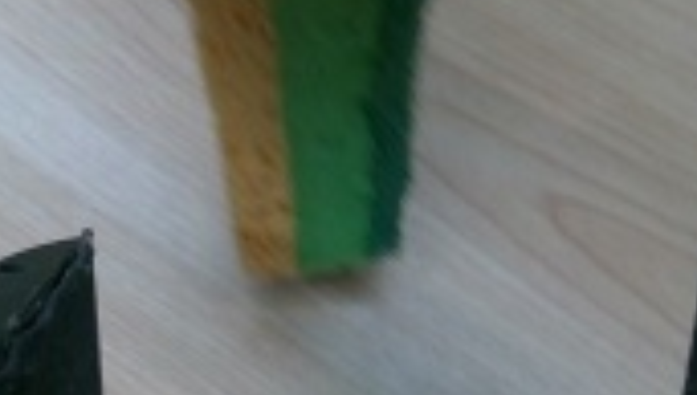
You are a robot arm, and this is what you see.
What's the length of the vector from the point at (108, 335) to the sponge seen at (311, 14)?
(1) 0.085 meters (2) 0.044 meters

(1) 0.085 meters

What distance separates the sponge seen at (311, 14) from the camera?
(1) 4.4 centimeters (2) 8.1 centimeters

(2) 8.1 centimeters

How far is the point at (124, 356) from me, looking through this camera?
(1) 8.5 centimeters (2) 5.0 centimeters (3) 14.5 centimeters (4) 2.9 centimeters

(3) 14.5 centimeters

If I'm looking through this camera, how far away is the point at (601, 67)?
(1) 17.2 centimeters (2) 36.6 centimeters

(1) 17.2 centimeters

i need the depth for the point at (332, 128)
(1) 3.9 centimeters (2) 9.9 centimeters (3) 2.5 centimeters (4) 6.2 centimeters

(2) 9.9 centimeters

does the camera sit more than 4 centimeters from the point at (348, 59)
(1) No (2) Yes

(2) Yes

